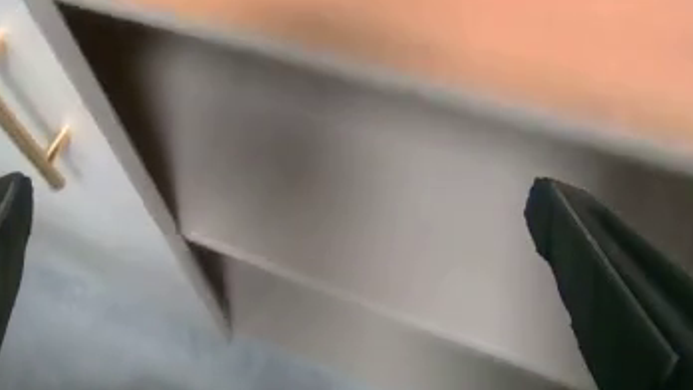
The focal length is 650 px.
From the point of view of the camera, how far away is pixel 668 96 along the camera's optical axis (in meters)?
0.20

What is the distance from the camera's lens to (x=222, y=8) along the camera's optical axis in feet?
0.73

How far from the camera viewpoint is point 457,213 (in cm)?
60.2

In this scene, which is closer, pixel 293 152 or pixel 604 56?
pixel 604 56

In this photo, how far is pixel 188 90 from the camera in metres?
0.66

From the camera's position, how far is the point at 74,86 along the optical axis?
1.101 ft

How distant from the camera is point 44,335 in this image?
955 mm

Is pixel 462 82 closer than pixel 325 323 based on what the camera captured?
Yes

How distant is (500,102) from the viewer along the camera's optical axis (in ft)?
0.71

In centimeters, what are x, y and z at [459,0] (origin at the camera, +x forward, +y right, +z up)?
(22.3, 3.5, 6.3)

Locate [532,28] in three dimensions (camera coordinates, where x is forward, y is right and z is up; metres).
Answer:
(0.217, 0.056, 0.052)

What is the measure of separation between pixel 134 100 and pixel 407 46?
19.81 inches

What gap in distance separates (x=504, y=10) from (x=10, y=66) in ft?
0.86

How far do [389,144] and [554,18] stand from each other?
41.8cm

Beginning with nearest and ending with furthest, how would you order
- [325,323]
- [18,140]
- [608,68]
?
1. [608,68]
2. [18,140]
3. [325,323]

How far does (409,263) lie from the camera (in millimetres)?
580

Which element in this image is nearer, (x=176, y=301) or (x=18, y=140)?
(x=18, y=140)

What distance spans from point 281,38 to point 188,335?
809 mm

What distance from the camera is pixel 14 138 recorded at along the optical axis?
357 millimetres

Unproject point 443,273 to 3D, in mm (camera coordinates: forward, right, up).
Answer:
(575, 79, -67)

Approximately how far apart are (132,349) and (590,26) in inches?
34.47

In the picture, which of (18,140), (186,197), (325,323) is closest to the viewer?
(18,140)
